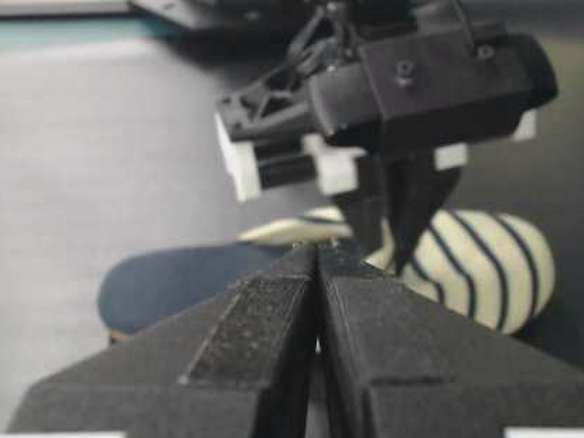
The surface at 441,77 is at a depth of 371 mm.
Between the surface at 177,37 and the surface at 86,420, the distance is 768 mm.
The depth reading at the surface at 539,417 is 76 mm.
